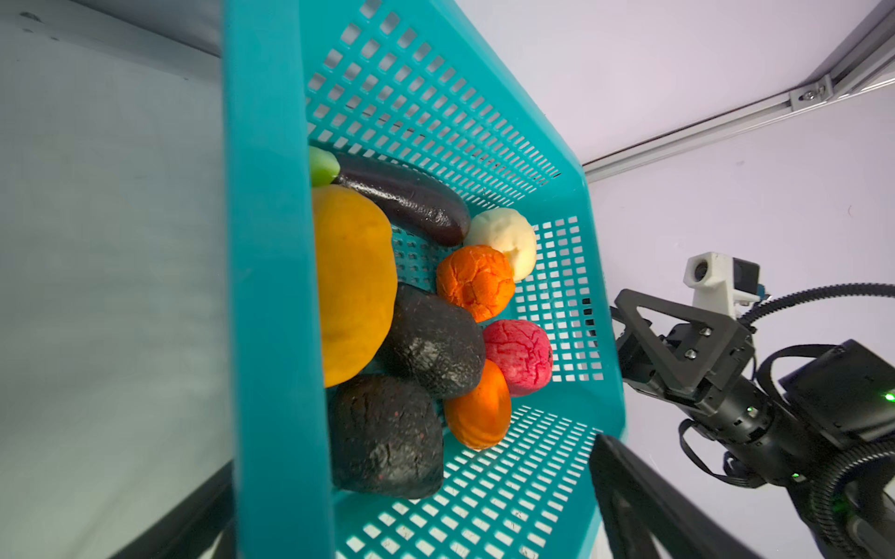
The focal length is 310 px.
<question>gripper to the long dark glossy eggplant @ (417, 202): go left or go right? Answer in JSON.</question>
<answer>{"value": "left"}</answer>
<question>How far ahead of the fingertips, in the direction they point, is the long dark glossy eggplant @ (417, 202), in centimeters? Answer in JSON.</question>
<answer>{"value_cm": 14.8}</answer>
